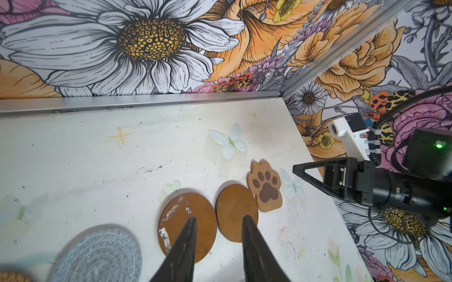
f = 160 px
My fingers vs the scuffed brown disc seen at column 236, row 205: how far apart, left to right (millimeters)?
Close to 38 mm right.

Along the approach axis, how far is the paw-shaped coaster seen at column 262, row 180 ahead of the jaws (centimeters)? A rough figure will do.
Something like 26 cm.

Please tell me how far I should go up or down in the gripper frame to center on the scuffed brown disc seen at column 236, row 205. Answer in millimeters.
Shift 197 mm down.

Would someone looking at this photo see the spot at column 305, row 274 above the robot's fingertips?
No.

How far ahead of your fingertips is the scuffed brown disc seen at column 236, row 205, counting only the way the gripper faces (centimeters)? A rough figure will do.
19 cm or so.

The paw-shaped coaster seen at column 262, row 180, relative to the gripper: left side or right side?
Should be right.

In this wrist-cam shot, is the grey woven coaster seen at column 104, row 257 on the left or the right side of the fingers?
Looks like left.

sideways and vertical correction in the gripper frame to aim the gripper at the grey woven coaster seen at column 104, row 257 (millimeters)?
The gripper should go 162 mm left and 157 mm down.

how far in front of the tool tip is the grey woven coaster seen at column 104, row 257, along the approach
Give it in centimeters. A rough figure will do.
The grey woven coaster seen at column 104, row 257: 7 cm.

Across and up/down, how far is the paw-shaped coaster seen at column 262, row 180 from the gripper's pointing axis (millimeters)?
Shift 117 mm right and 200 mm down.

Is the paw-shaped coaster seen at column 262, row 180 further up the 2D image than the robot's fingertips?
Yes.

